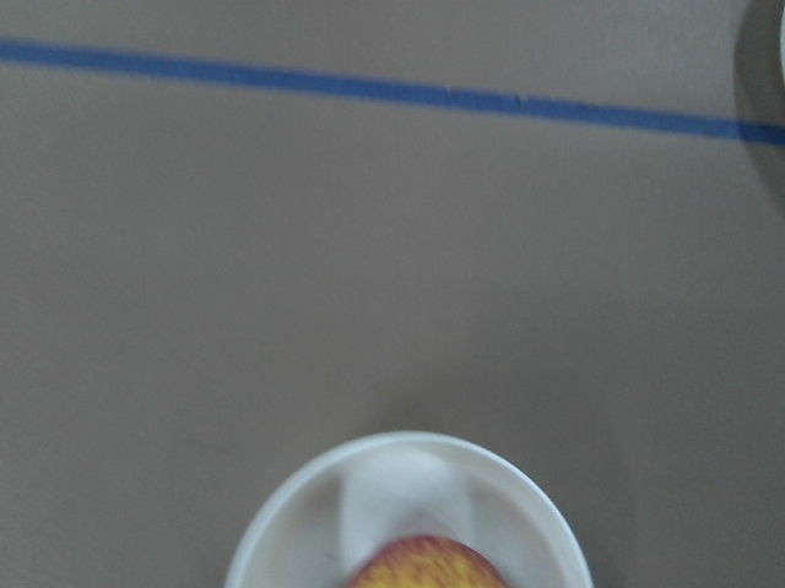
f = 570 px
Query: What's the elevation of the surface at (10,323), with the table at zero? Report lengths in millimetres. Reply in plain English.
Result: It's 0 millimetres up.
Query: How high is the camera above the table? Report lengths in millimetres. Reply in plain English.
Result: The camera is at 233 millimetres.
